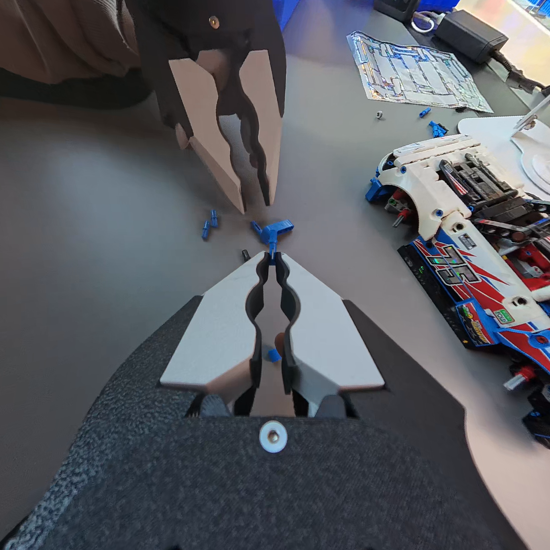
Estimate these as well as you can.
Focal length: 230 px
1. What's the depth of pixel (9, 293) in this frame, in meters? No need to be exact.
0.16 m
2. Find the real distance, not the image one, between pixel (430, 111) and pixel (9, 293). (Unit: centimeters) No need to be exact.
49 cm
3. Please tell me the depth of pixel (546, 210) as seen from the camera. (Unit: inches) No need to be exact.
7 in
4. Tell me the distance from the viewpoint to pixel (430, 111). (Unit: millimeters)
321 mm
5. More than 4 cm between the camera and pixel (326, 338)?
yes
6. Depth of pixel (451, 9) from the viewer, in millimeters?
497 mm
